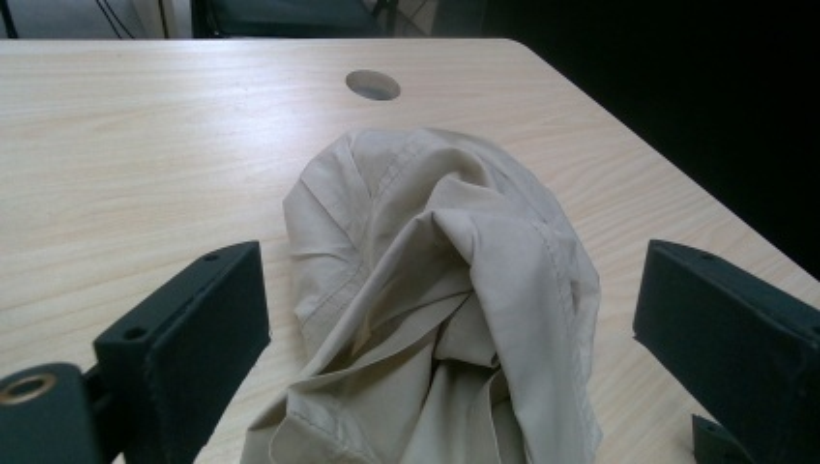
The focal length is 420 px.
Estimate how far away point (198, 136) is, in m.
0.276
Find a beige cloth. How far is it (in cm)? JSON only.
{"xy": [436, 281], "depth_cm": 12.3}
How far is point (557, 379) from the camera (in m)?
0.116
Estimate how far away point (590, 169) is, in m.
0.367
